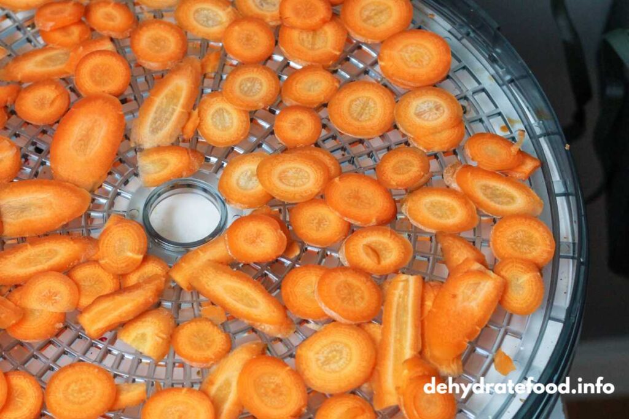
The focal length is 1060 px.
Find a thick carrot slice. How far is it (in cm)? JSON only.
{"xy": [167, 105], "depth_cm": 45.3}
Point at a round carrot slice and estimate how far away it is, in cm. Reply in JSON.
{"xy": [336, 359], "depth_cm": 40.8}
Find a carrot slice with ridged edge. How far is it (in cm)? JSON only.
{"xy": [242, 297], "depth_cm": 41.7}
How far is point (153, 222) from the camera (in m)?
0.45
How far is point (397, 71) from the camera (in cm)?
46.7
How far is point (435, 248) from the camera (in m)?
0.44
